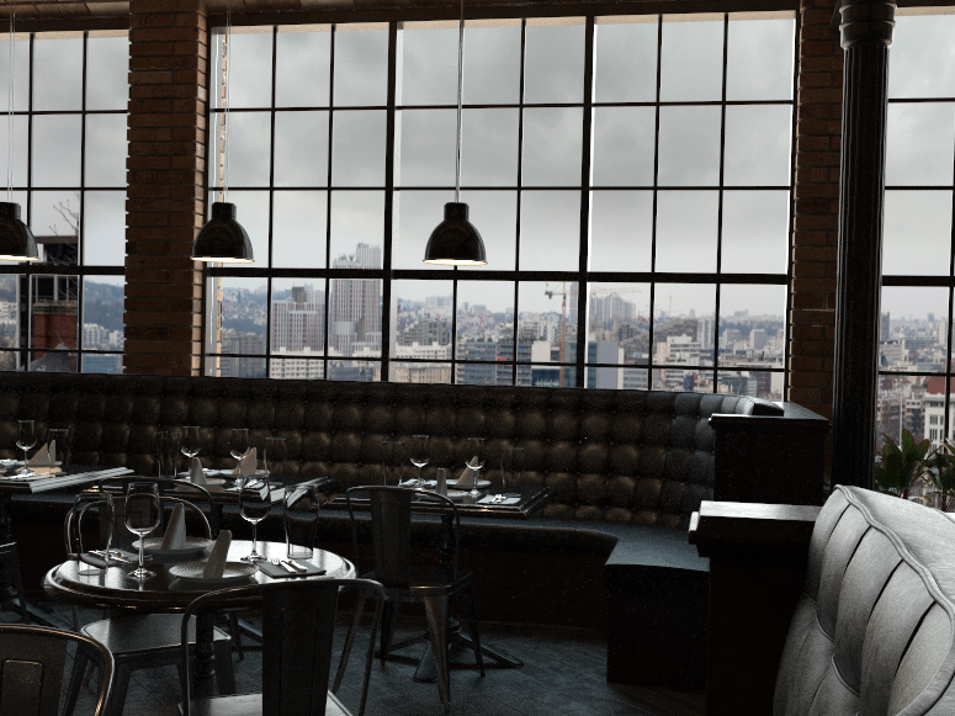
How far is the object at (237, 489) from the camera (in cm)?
482.0
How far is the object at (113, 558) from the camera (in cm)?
312.2
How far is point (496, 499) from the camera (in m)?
4.619
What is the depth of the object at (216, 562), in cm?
291.8
